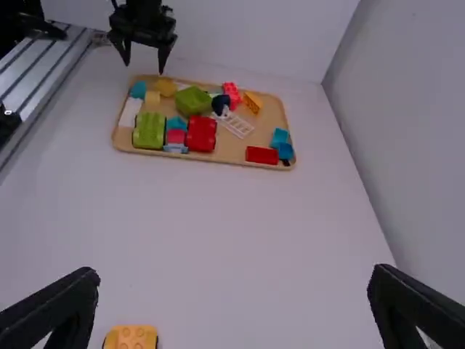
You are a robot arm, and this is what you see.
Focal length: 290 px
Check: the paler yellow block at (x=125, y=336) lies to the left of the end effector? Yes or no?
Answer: yes
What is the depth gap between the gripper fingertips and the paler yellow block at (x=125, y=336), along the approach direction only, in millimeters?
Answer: 143
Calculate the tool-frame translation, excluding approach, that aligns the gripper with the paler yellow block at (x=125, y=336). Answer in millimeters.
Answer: 126 left / 235 down
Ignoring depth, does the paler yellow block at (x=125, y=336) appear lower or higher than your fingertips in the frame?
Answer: lower
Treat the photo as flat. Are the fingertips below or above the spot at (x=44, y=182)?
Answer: below
